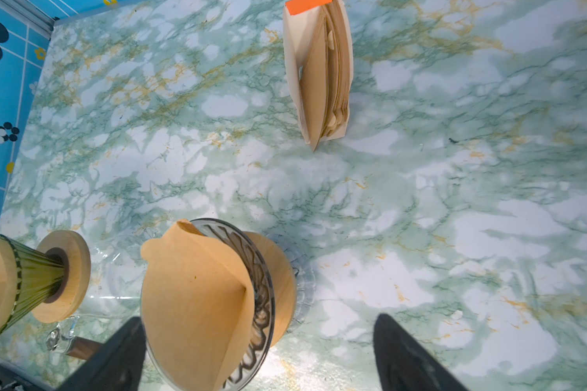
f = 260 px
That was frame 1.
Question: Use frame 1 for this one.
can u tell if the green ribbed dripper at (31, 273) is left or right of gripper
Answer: left

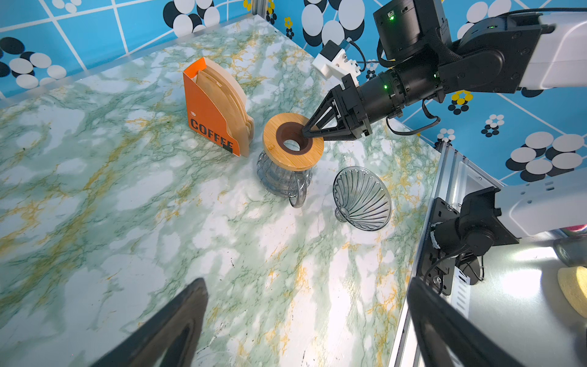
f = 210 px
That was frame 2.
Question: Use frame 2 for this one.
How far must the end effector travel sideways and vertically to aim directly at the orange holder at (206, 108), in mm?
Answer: left: 160; up: 21

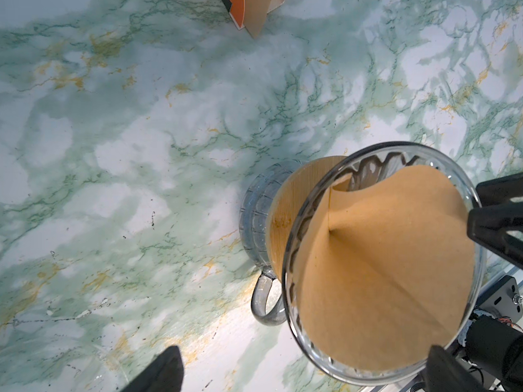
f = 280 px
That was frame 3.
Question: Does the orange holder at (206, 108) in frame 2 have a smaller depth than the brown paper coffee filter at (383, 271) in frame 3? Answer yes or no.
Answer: No.

